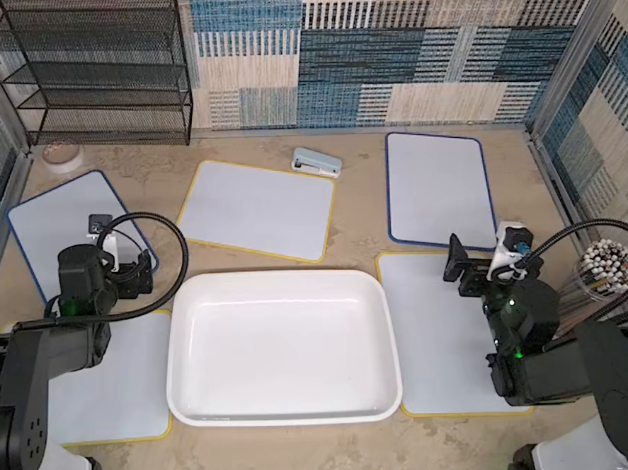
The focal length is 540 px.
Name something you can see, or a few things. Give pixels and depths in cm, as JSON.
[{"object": "white plastic storage box", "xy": [287, 348], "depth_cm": 89.9}, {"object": "tape roll", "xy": [58, 153], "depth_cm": 119.9}]
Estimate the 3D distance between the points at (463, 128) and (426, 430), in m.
0.716
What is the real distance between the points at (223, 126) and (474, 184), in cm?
57.2
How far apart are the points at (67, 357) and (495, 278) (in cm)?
60.3
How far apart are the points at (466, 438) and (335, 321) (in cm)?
26.3
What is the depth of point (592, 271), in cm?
79.8
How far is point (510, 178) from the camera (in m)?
1.143
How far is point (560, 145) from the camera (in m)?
1.198
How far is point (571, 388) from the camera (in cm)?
60.2
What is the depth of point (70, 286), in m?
0.731
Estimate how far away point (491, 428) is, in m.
0.835
